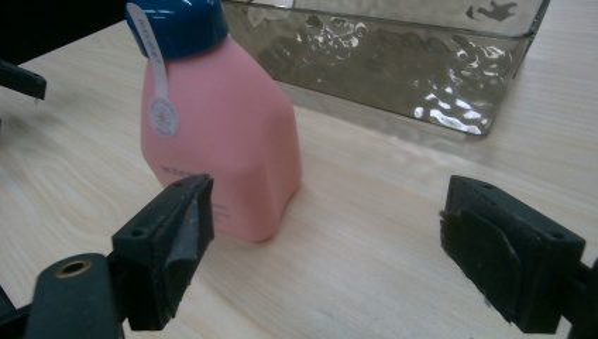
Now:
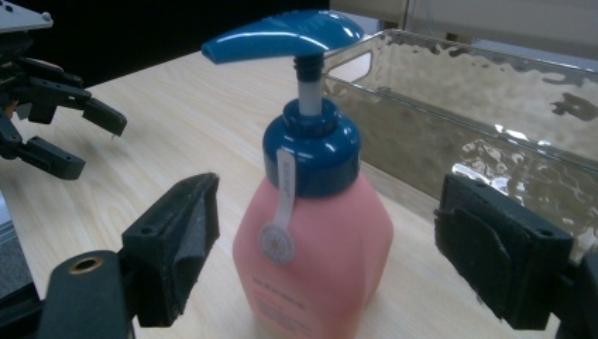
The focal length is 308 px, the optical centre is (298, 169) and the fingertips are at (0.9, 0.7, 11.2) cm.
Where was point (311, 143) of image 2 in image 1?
[167, 1]
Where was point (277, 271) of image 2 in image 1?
[172, 146]
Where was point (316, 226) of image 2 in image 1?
[192, 89]
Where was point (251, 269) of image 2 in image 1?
[156, 156]
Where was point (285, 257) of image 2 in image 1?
[173, 126]
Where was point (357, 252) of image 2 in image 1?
[240, 113]
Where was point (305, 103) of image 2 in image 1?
out of view
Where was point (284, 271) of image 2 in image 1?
[177, 142]
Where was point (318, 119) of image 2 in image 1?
out of view
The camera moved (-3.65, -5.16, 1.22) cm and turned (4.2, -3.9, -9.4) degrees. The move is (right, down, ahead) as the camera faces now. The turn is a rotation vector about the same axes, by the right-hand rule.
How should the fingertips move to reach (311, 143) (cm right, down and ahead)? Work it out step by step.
Match in image 1: (167, 1)
Lens distortion: small
With the camera's turn undone = (167, 1) rotated by (-4.2, 3.9, 9.4) degrees = (221, 16)
Shift in y = 16 - 143 = -127 px
Pixels from centre = 16 - 169 = -153 px
Depth = (focal length × move down - pixels from centre × move ahead) / shift = (308 × (-5.16) - (-153) × 1.22) / (-127) = (-1589.28 - (-186.66)) / (-127) = -1402.62 / (-127) = 11.0 cm
Right of the camera = (x - centre x) × depth / focal length = (311 - 298) × 11.0 / 308 = 0.5 cm
Down from the camera = (y - centre y) × depth / focal length = (143 - 169) × 11.0 / 308 = -0.9 cm
Offset = (right, down, depth) - fingertips = (0.5, -0.9, 11.0) - (0.9, 0.7, 11.2) = (-0.4, -1.6, -0.2) cm
If I closed now, would that point be between the fingertips? maybe
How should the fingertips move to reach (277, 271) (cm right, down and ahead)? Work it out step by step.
Match in image 1: (172, 146)
Lens distortion: small
With the camera's turn undone = (172, 146) rotated by (-4.2, 3.9, 9.4) degrees = (200, 151)
Shift in y = 151 - 271 = -120 px
Pixels from centre = 151 - 169 = -18 px
Depth = (focal length × move down - pixels from centre × move ahead) / shift = (308 × (-5.16) - (-18) × 1.22) / (-120) = (-1589.28 - (-21.96)) / (-120) = -1567.32 / (-120) = 13.1 cm
Right of the camera = (x - centre x) × depth / focal length = (277 - 298) × 13.1 / 308 = -0.9 cm
Down from the camera = (y - centre y) × depth / focal length = (271 - 169) × 13.1 / 308 = 4.3 cm
Offset = (right, down, depth) - fingertips = (-0.9, 4.3, 13.1) - (0.9, 0.7, 11.2) = (-1.8, 3.6, 1.9) cm
If I closed now, would that point be between the fingertips? no
